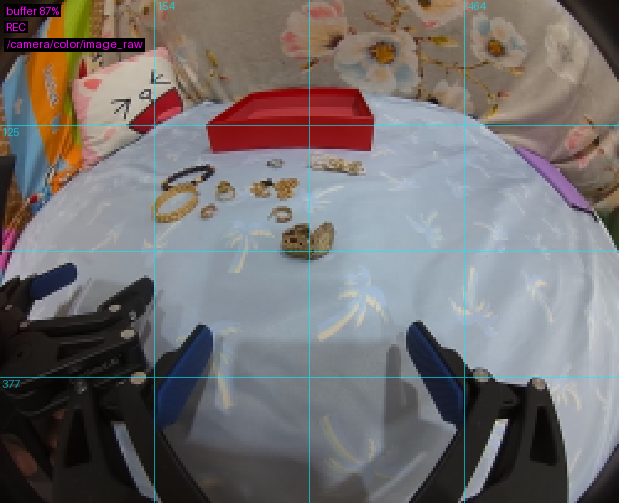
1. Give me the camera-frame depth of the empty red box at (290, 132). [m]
Its depth is about 0.292 m.
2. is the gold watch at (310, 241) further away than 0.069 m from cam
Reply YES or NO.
YES
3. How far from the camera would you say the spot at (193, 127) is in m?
It's roughly 0.442 m from the lens.
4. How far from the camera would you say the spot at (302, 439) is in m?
About 0.093 m.
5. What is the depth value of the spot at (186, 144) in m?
Depth: 0.366 m.
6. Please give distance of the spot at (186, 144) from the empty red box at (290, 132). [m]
That's roughly 0.221 m.
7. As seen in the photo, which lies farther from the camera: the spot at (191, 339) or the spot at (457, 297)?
It would be the spot at (457, 297).
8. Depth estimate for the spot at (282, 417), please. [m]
Around 0.100 m.
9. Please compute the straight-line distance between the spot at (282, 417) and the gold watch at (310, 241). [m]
That's roughly 0.113 m.
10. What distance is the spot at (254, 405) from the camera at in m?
0.104 m from the camera.
